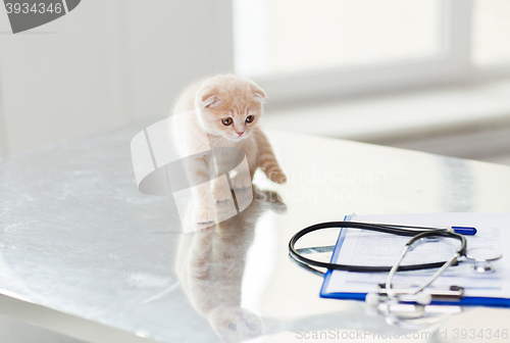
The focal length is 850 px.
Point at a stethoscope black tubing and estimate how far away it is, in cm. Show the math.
Location: (370, 228)
Endpoints: (289, 246), (464, 246)
Size in the image = 464 − 289 = 175 px
Actual size ≈ 24.4 cm
Depth = focal length × actual size / size in the image = 850 × 24.4 / 175 = 118.5 cm
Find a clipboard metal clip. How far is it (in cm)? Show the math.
Location: (430, 291)
Endpoints: (378, 291), (463, 294)
Size in the image = √((463 − 378)² + (294 − 291)²) = 85 px
Actual size ≈ 10.2 cm
Depth = focal length × actual size / size in the image = 850 × 10.2 / 85 = 102.0 cm
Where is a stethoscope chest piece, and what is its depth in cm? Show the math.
Location: (482, 258)
Endpoints: (467, 258), (502, 255)
Size in the image = √((502 − 467)² + (258 − 255)²) = 35 px
Actual size ≈ 4.4 cm
Depth = focal length × actual size / size in the image = 850 × 4.4 / 35 = 106.9 cm
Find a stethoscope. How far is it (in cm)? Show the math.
Location: (415, 240)
Endpoints: (291, 256), (493, 268)
Size in the image = √((493 − 291)² + (268 − 256)²) = 202 px
Actual size ≈ 25.5 cm
Depth = focal length × actual size / size in the image = 850 × 25.5 / 202 = 107.3 cm
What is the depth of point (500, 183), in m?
1.437
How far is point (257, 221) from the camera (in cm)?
131.0
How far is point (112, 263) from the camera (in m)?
1.163
